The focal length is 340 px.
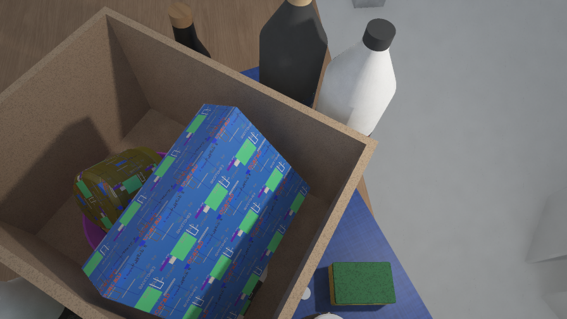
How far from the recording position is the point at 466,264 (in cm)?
124.4

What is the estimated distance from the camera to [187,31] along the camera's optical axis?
18.46 inches

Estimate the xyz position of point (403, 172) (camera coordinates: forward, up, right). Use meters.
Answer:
(1.391, -0.052, 0.485)

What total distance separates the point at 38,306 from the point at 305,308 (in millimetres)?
336

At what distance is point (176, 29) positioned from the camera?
0.46 metres

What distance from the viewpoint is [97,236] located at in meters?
0.51

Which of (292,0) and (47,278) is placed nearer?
(47,278)

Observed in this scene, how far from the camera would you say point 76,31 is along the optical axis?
17.23 inches

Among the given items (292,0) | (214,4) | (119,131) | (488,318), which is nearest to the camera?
(292,0)

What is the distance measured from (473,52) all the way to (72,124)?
5.946ft

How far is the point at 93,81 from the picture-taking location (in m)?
0.49

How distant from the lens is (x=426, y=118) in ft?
4.98

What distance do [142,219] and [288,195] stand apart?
0.18 m

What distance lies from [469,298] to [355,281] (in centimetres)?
92.8

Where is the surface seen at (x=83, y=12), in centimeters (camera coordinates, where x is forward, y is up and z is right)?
(74.8, 32.0, -43.5)

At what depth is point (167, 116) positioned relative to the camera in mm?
640

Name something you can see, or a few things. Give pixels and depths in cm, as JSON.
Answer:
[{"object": "box", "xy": [200, 223], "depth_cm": 36.3}, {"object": "jar", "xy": [113, 184], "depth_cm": 42.5}, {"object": "bottle", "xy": [361, 80], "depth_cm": 38.1}, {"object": "sponge", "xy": [361, 283], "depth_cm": 50.2}]

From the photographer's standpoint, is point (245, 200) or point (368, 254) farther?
point (368, 254)
